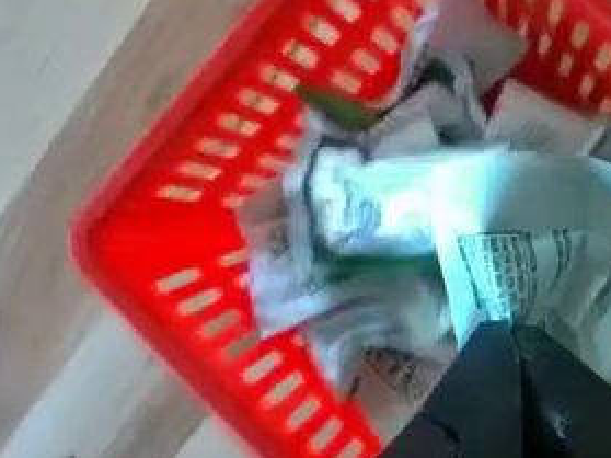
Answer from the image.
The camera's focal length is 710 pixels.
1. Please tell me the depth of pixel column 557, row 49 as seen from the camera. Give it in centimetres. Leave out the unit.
15
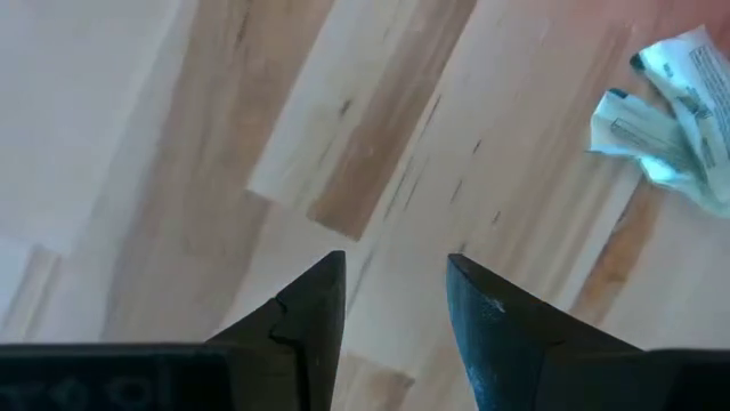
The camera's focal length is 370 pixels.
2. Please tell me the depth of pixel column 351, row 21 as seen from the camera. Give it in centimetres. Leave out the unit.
13
